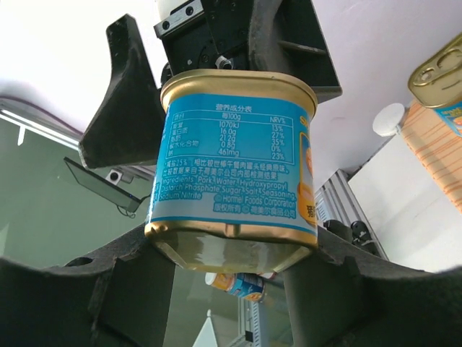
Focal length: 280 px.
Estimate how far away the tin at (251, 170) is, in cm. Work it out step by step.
Actual size ≈ 4.8 cm
Edge pixels: (157, 169), (311, 172)
Apparent size = √((311 − 157)² + (172 − 169)²) = 154 px
Distance = focal length × actual size / apparent size = 280 × 4.8 / 154 = 8.7 cm
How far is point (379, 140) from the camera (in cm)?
79.8
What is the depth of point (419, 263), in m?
0.514
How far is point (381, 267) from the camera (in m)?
0.067
